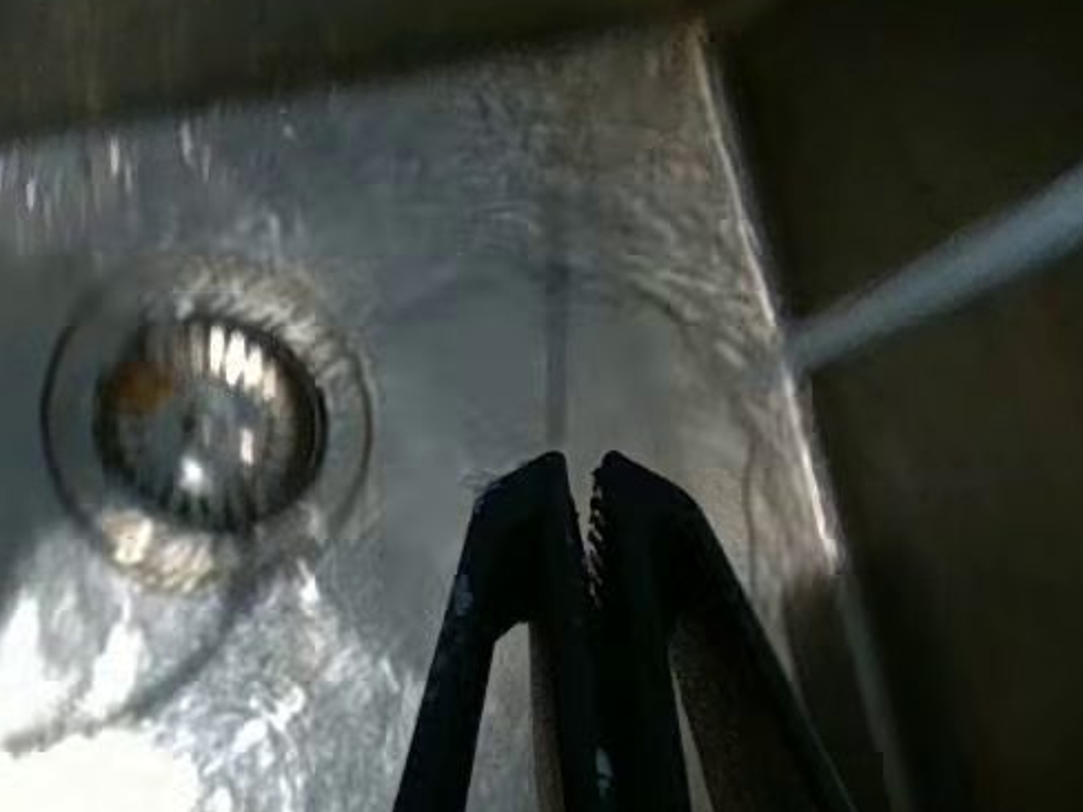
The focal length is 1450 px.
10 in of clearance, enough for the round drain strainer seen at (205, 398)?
Yes.
